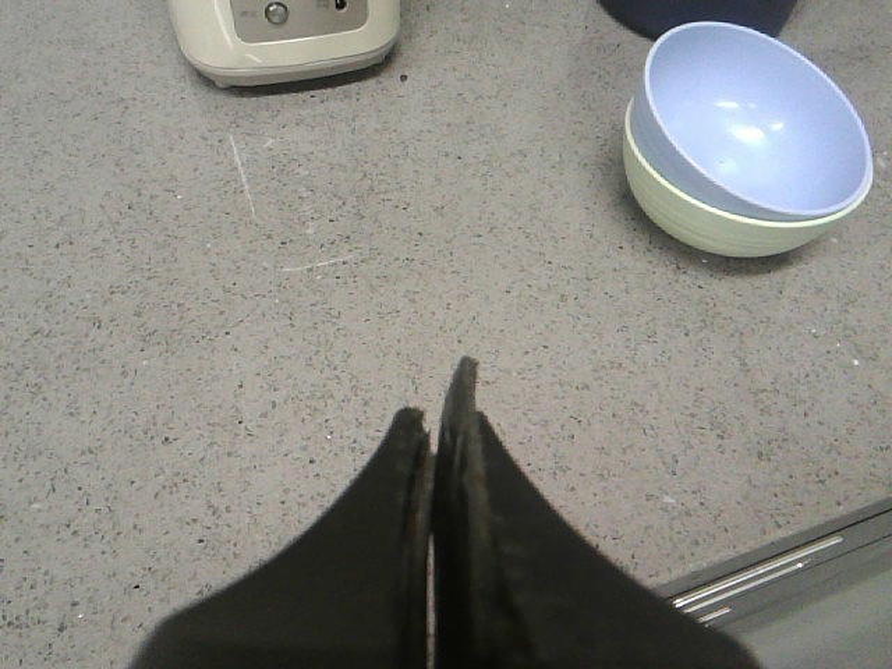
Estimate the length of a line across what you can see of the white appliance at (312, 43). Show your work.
Real size: about 13.9 cm
Edges: (179, 43), (393, 43)
Apparent size = 393 - 179 = 214 px
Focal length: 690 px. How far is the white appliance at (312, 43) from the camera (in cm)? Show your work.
Depth = focal length * real size / apparent size = 690 * 13.9 / 214 = 44.8 cm
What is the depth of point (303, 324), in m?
0.360
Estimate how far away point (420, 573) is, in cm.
7.7
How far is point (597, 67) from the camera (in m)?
0.511
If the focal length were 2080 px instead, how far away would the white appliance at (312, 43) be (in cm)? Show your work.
Depth = focal length * real size / apparent size = 2080 * 13.9 / 214 = 135.1 cm
